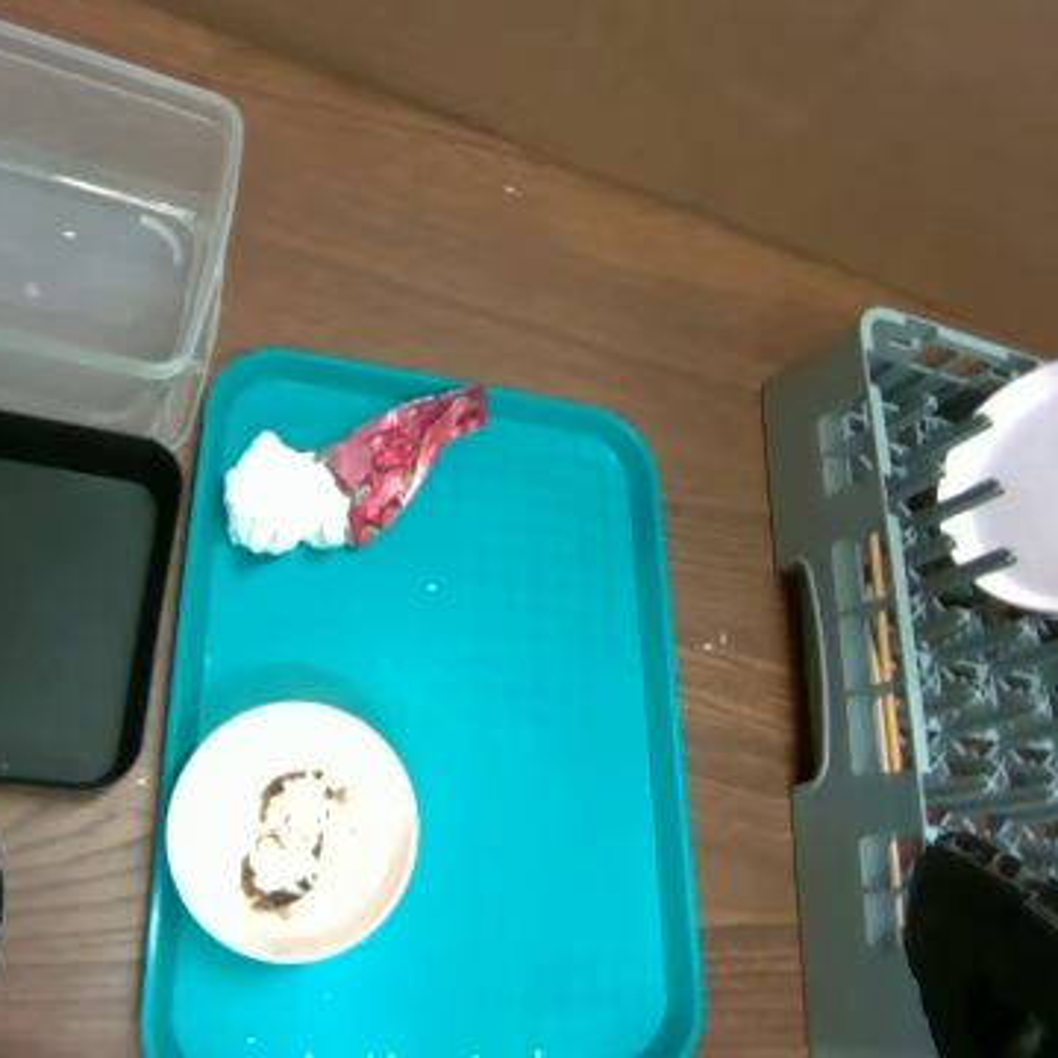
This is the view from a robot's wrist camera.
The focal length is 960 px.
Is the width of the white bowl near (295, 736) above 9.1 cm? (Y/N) Y
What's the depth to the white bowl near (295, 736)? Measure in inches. 19.1
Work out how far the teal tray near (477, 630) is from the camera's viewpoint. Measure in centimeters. 58.0
